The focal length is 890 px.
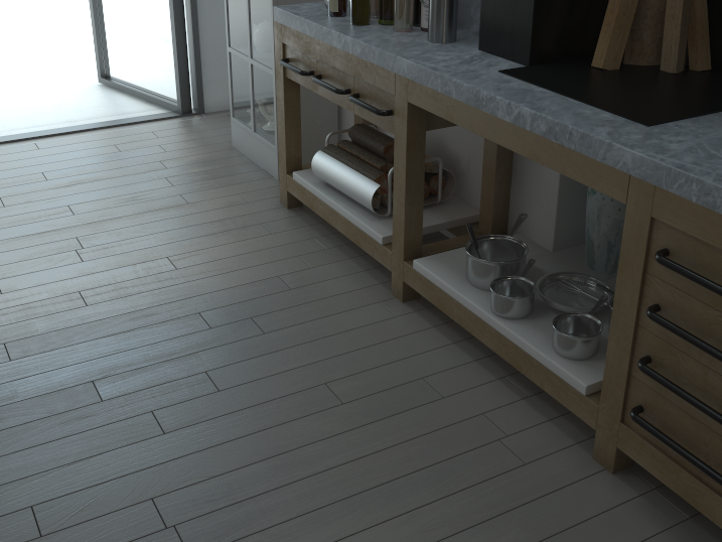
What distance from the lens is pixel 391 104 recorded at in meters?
3.26

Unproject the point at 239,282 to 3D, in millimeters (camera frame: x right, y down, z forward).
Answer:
(-498, 46, 3659)

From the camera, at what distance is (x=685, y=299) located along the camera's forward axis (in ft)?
7.28

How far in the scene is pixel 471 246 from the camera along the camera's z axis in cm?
322

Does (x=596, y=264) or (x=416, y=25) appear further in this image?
(x=416, y=25)

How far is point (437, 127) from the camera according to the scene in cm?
336

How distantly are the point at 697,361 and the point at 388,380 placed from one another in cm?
111

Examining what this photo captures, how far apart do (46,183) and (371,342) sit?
7.45ft

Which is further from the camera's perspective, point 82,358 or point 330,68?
point 330,68

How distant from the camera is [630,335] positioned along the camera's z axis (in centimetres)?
241

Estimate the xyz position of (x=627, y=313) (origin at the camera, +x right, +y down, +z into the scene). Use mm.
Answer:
(715, 114, 2397)

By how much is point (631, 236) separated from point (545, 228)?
3.65ft

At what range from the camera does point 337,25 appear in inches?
141

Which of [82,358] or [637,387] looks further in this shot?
[82,358]

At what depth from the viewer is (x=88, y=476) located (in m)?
2.61

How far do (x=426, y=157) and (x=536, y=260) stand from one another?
2.44 ft

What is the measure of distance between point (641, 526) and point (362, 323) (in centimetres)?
129

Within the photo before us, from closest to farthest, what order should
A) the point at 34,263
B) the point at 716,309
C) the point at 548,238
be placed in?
the point at 716,309 → the point at 548,238 → the point at 34,263

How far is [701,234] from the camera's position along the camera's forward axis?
211 cm

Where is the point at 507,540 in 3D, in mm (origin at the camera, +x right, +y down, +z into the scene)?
(383, 705, 2385)

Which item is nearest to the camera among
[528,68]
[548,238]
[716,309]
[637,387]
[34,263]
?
[716,309]

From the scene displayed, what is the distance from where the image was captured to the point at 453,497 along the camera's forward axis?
253 centimetres

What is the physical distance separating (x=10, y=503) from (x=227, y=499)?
593mm
